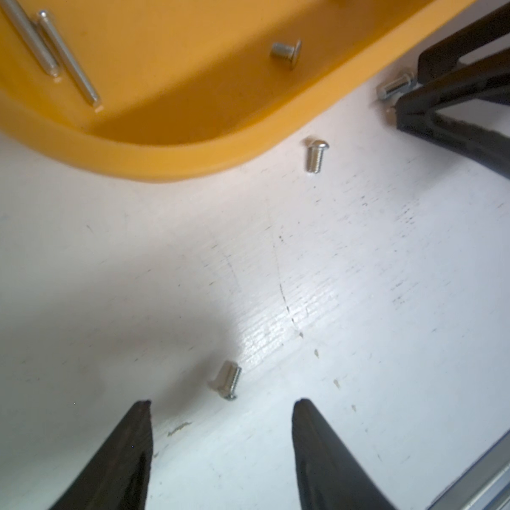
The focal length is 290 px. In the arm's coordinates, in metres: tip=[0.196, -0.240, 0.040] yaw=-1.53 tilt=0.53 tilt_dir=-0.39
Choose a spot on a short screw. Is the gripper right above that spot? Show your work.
Short screw: pixel (228, 390)
Going straight down, the gripper lands at: (209, 374)
Error right in the image ≈ 0.008 m
Error up in the image ≈ -0.006 m
Image right, in the arm's axes = (cos(yaw), sin(yaw)) = (cos(-1.53), sin(-1.53)) = (0.041, -0.999)
Image up, in the arm's axes = (-sin(yaw), cos(yaw)) = (0.999, 0.041)
Move = error right · image right + error up · image up = 0.008 · (0.041, -0.999) + (-0.006) · (0.999, 0.041) = (-0.006, -0.008) m
Target = tip + move = (0.196, -0.240) + (-0.006, -0.008) = (0.190, -0.248) m
Length of the move = √((-0.006)² + (-0.008)²) = 0.010 m
Lined up (within 0.02 m)? 0.010 < 0.02, so yes
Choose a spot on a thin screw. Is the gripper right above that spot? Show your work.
Thin screw: pixel (319, 145)
Going straight down, the gripper lands at: (209, 374)
Error right in the image ≈ 0.050 m
Error up in the image ≈ 0.096 m
Image right, in the arm's axes = (cos(yaw), sin(yaw)) = (cos(-1.53), sin(-1.53)) = (0.041, -0.999)
Image up, in the arm's axes = (-sin(yaw), cos(yaw)) = (0.999, 0.041)
Move = error right · image right + error up · image up = 0.050 · (0.041, -0.999) + 0.096 · (0.999, 0.041) = (0.098, -0.046) m
Target = tip + move = (0.196, -0.240) + (0.098, -0.046) = (0.294, -0.286) m
Length of the move = √(0.098² + (-0.046)²) = 0.108 m
Lined up (within 0.02 m)? 0.108 ≥ 0.02, so no
